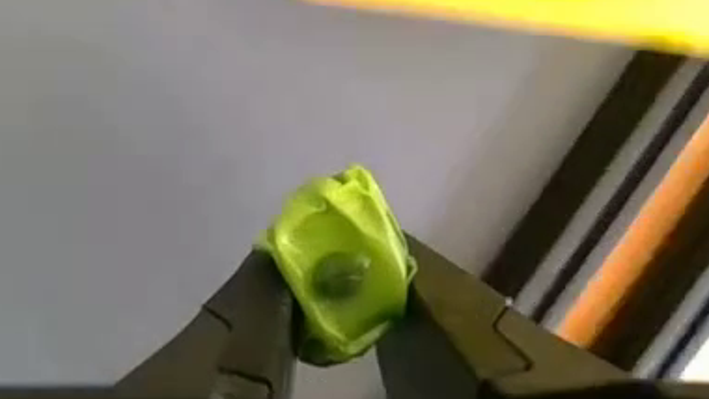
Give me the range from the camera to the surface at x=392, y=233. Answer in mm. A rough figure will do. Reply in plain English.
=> Looks like 90 millimetres.
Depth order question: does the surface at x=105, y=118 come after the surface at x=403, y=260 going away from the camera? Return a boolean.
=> true
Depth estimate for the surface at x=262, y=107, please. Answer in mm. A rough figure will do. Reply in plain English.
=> I'd say 187 millimetres.
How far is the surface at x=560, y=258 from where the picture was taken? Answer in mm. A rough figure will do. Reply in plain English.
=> I'd estimate 220 millimetres.
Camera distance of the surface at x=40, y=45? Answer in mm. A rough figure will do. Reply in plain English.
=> 160 millimetres.
